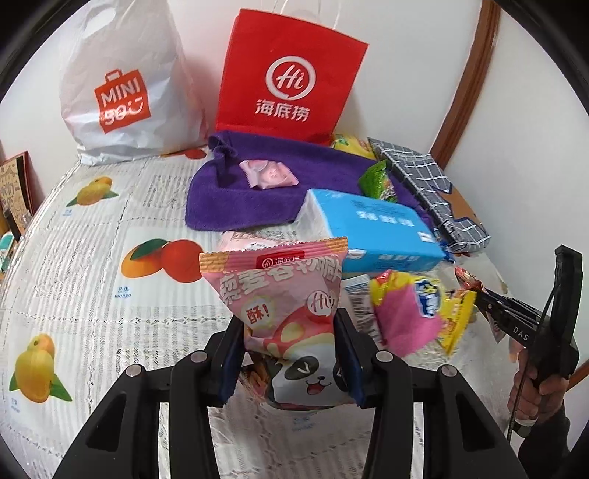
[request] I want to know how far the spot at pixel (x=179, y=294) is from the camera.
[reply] 16.9 centimeters.
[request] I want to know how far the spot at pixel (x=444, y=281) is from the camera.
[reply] 28.0 centimeters.
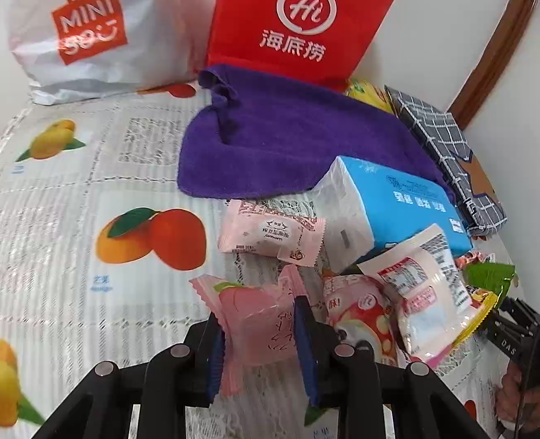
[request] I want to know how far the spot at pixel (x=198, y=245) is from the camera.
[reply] 17.7 centimeters.
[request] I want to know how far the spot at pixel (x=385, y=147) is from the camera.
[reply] 37.4 centimeters.
